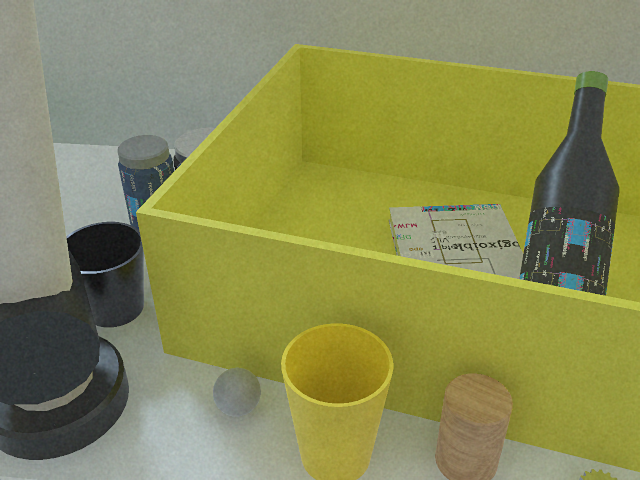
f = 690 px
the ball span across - 4 centimeters
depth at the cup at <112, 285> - 67 centimeters
